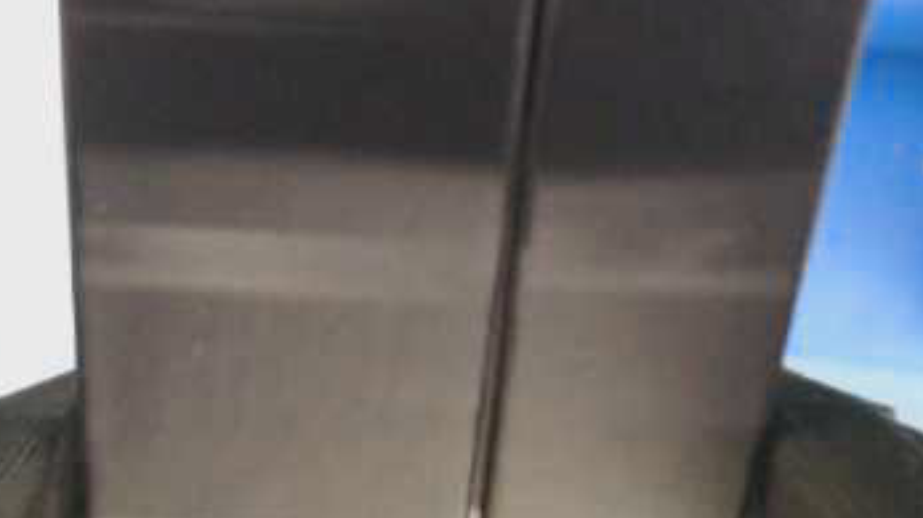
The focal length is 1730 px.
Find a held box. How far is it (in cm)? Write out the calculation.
Location: (456, 341)
Edges: (75, 292), (793, 292)
Size in the image = 793 - 75 = 718 px
Real size ~ 4.8 cm
Depth = focal length * real size / size in the image = 1730 * 4.8 / 718 = 11.6 cm
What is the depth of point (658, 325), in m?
0.12
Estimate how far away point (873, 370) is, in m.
0.39
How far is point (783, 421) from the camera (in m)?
0.13
